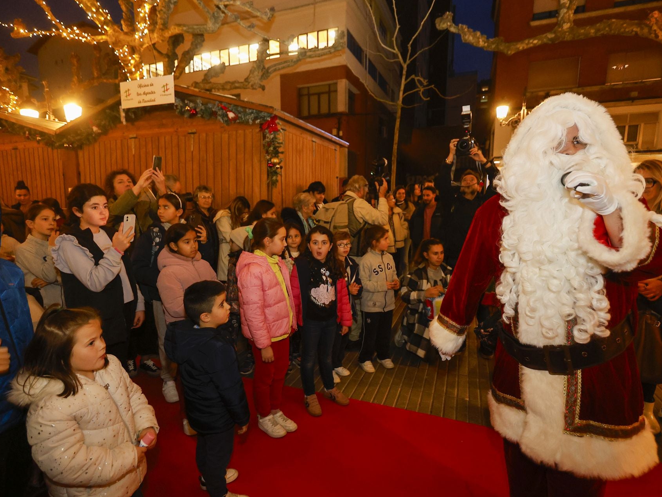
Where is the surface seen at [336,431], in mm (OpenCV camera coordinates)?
(48, 1621, 3145)

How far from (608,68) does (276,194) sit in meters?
16.6

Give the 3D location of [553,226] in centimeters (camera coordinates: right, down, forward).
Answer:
(93, -9, 152)

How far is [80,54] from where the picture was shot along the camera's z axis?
21163 mm

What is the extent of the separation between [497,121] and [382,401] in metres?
16.1

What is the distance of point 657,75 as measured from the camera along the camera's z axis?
1461 centimetres

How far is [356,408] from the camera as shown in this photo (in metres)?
3.48

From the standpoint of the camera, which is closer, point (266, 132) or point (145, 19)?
point (266, 132)

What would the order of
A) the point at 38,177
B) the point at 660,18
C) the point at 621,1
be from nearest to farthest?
the point at 660,18 → the point at 38,177 → the point at 621,1

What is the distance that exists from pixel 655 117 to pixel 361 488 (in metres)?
18.3

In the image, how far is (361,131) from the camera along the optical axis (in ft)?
60.8

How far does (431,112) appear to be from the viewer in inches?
1594

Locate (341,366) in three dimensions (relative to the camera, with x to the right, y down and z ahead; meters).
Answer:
(0.12, 1.41, 4.24)

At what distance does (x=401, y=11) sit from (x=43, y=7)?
23.5 m

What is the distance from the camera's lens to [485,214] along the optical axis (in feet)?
6.00

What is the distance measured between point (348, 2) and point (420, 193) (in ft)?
42.1

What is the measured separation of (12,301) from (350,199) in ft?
13.5

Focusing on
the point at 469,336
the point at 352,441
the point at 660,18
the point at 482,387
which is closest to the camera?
the point at 352,441

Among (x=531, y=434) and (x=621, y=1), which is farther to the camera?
(x=621, y=1)

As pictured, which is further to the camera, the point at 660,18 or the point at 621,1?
the point at 621,1

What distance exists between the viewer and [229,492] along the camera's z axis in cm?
241

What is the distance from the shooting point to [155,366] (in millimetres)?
4242

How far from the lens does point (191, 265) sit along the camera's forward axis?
326 centimetres
